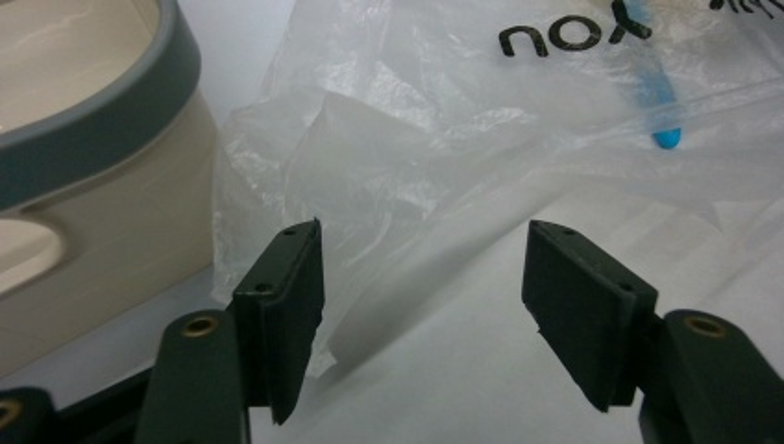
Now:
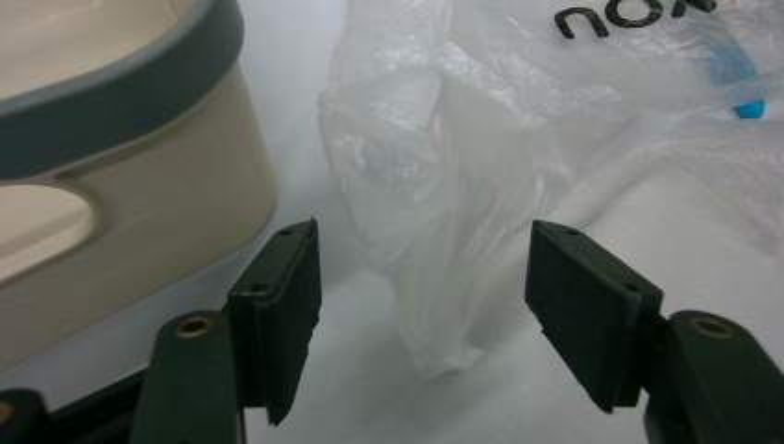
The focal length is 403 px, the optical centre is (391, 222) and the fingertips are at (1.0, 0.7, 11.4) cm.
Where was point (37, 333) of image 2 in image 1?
[15, 353]
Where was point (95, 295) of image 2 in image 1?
[70, 314]
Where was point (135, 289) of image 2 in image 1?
[110, 307]
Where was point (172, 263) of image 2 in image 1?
[145, 281]
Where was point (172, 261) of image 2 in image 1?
[145, 280]
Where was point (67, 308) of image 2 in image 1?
[43, 327]
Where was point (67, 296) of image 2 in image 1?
[42, 317]
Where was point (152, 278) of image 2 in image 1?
[126, 296]
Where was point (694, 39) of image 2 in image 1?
[625, 66]
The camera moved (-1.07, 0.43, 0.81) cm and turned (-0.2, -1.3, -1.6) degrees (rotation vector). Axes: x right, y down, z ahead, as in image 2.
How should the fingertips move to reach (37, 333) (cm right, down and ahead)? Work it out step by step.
Same point in image 1: (15, 353)
Lens distortion: small
Without the rotation = (15, 353) rotated by (0.2, 1.3, 1.6) degrees = (29, 339)
Parallax in x = 29 − 37 = -8 px, too small to triangulate
Estimated depth ≈ 12.9 cm
Right of the camera ≈ -11.5 cm
Down from the camera ≈ 3.6 cm
Offset = (right, down, depth) − fingertips = (-11.5, 3.6, 12.9) − (1.0, 0.7, 11.4) = (-12.5, 2.9, 1.5) cm
Is that point where the fingertips would close? no
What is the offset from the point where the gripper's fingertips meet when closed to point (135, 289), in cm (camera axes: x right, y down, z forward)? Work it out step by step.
Same point in image 1: (110, 307)
Lens distortion: small, but the point shifts too little to triangulate reliably
Estimated depth ≈ 13.9 cm
Right of the camera = (x − centre x) × depth ÷ focal length = (135 − 391) × 13.9 ÷ 403 = -8.8 cm
Down from the camera = (y − centre y) × depth ÷ focal length = (289 − 222) × 13.9 ÷ 403 = 2.3 cm
Offset = (right, down, depth) − fingertips = (-8.8, 2.3, 13.9) − (1.0, 0.7, 11.4) = (-9.8, 1.6, 2.5) cm
Is that point where the fingertips would close? no
